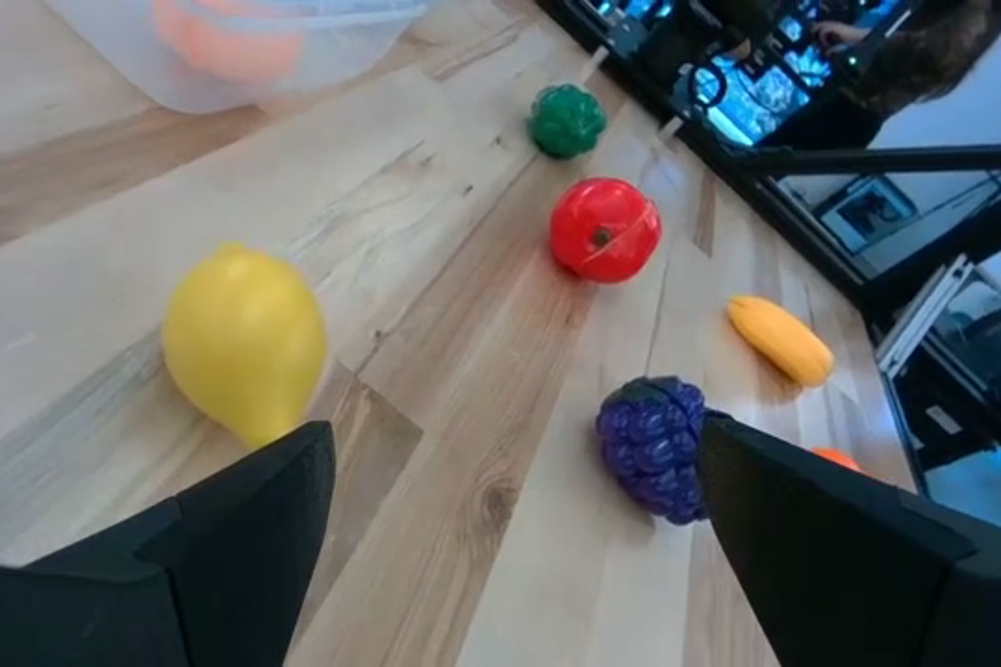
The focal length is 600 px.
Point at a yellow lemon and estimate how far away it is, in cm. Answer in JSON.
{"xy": [241, 330], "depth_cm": 15.1}
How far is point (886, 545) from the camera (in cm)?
6.3
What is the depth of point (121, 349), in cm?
17.0
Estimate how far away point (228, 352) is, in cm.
15.0
